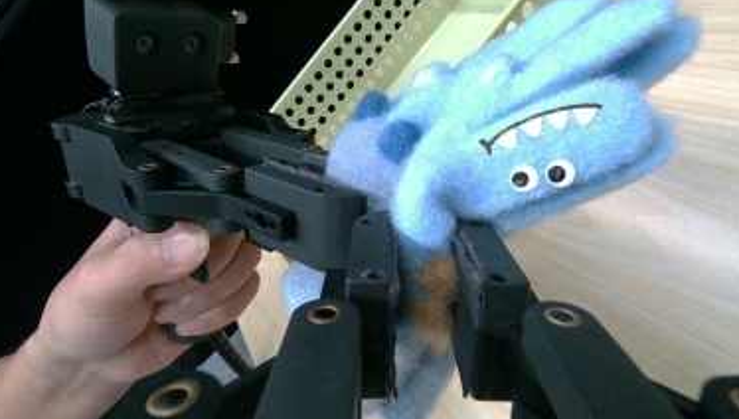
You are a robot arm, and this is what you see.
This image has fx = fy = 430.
Which one's nearer, the point at (66, 356) or the point at (370, 303)?
The point at (370, 303)
Which one's nearer, the point at (210, 198) or the point at (672, 305)?
The point at (210, 198)
Which one's nearer, the point at (579, 28) or the point at (164, 194)?
The point at (579, 28)
